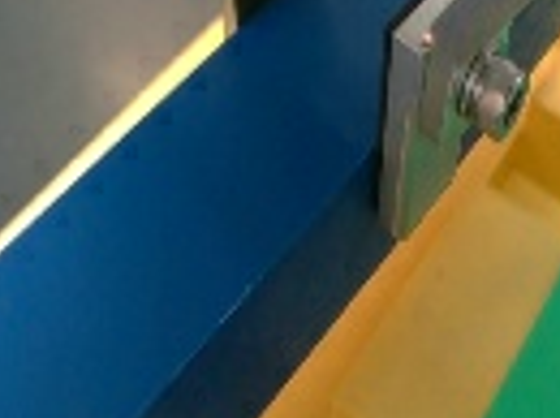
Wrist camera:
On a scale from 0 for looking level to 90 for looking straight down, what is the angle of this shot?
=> 49°
